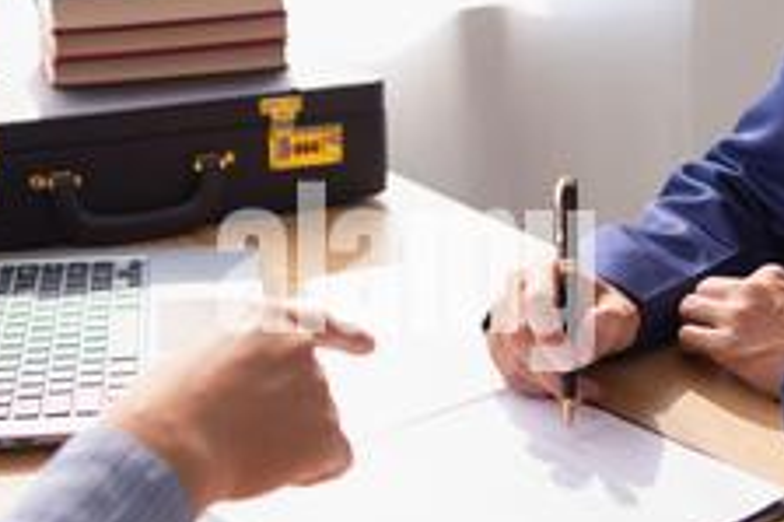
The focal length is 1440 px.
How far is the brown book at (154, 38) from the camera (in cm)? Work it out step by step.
Opposite edges: (52, 47), (286, 25)
True size ~ 23.4 cm
Size in the image = sqrt((286 - 52)**2 + (47 - 25)**2) = 235 px
Depth = focal length * true size / size in the image = 1440 * 23.4 / 235 = 143.4 cm
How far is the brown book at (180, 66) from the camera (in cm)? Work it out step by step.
Opposite edges: (48, 77), (286, 56)
True size ~ 24.2 cm
Size in the image = sqrt((286 - 48)**2 + (77 - 56)**2) = 239 px
Depth = focal length * true size / size in the image = 1440 * 24.2 / 239 = 145.8 cm
